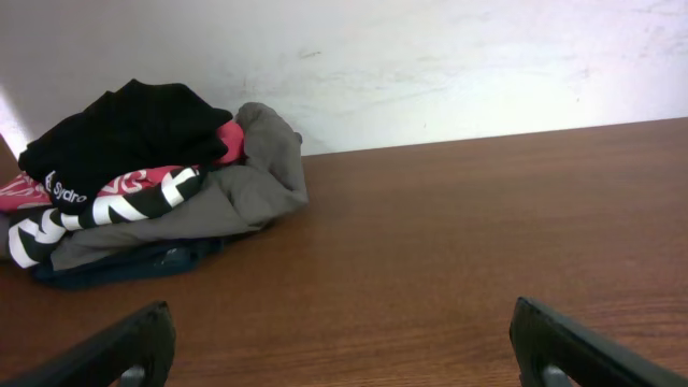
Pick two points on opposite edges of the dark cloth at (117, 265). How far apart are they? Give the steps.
Physical size ≈ 19.5 cm
Edges: (34, 278), (220, 250)
Size in the image = √((220 - 34)² + (278 - 250)²) = 188 px
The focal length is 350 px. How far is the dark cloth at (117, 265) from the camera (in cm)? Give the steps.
Depth = focal length · physical size / size in the image = 350 · 19.5 / 188 = 36.3 cm
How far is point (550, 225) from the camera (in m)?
0.39
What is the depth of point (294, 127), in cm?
60.6
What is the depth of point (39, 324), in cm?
33.6
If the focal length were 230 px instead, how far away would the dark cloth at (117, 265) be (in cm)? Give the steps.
Depth = focal length · physical size / size in the image = 230 · 19.5 / 188 = 23.9 cm
